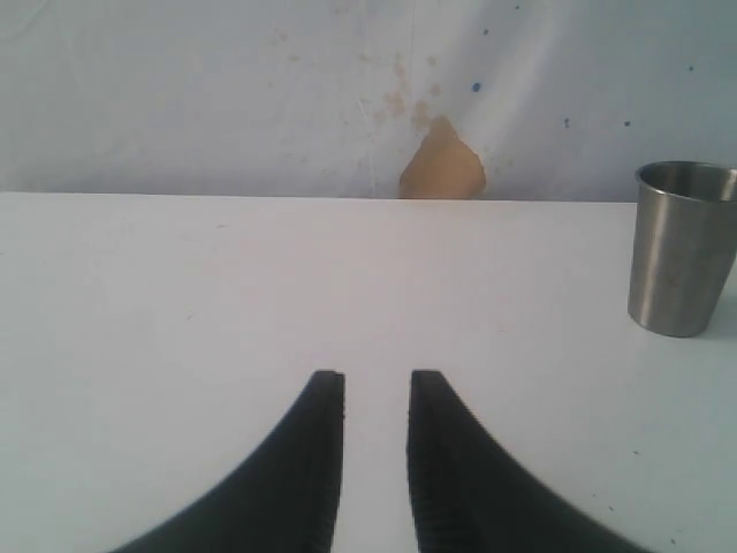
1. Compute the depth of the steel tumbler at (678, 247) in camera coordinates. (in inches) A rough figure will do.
Approximately 16 inches
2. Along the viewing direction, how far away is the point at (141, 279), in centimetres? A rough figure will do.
Approximately 55 centimetres
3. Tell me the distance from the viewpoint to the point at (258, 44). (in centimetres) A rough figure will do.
Approximately 67 centimetres
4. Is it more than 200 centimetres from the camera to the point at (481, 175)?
No
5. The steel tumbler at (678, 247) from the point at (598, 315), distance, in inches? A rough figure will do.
Approximately 4 inches
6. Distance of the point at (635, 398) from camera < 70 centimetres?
Yes
